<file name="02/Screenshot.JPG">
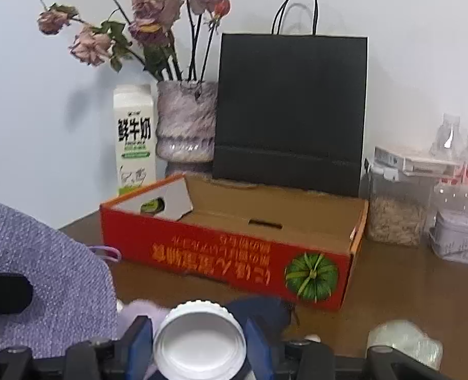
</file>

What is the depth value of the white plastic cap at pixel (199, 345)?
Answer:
0.14 metres
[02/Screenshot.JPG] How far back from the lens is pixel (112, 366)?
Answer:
0.09 metres
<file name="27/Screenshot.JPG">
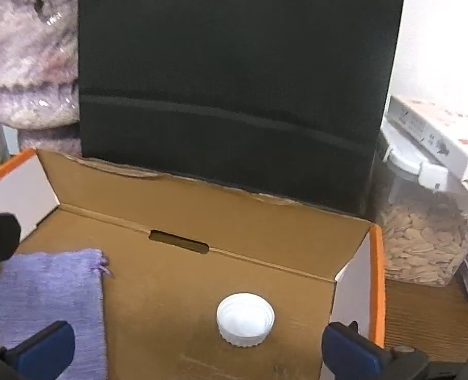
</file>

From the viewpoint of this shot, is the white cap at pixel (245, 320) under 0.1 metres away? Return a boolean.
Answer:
false
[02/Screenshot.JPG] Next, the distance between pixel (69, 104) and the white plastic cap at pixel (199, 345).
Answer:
0.89 metres
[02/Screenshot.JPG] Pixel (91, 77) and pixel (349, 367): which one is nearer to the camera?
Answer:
pixel (349, 367)
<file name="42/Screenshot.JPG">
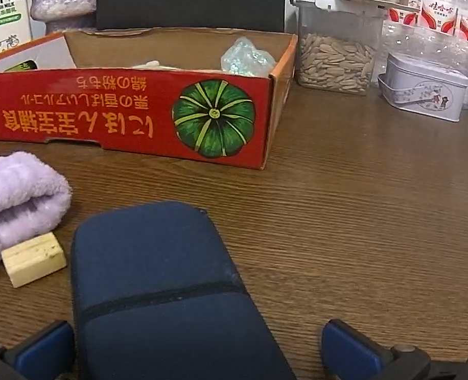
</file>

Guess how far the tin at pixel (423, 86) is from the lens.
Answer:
0.42 metres
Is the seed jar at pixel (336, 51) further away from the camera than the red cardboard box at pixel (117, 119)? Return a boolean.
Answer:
true
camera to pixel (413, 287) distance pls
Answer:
0.18 metres
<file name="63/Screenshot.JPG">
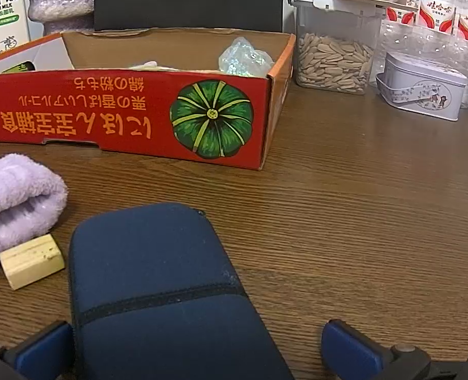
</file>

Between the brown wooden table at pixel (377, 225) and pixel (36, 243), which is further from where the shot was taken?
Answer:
the brown wooden table at pixel (377, 225)
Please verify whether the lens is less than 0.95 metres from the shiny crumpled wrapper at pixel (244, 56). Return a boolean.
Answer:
true
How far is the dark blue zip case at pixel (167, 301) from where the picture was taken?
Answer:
0.12 metres
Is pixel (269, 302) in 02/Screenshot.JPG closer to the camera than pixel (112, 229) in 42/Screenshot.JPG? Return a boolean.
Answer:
false
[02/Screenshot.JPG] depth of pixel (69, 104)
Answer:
0.88 metres
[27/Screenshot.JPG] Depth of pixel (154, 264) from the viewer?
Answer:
0.32 metres
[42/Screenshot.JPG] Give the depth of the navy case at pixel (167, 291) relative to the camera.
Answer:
0.13 metres
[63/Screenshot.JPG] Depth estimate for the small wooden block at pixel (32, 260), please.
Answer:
0.17 metres
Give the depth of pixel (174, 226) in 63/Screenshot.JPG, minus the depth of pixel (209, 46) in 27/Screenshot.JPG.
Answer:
-0.11 metres
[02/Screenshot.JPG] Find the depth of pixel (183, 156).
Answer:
0.67 metres
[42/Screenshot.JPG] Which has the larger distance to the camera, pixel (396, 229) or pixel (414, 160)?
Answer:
pixel (414, 160)
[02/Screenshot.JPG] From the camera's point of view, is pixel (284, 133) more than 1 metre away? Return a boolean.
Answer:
false
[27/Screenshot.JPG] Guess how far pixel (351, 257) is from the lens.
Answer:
0.30 metres
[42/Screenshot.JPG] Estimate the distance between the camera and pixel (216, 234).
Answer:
0.16 metres
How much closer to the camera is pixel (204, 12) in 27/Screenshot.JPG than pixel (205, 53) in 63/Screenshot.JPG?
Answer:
0.20 metres
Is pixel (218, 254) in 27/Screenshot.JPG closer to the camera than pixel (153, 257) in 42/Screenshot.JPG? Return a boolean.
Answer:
false
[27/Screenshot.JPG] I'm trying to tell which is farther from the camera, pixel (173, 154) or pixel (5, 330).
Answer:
pixel (173, 154)
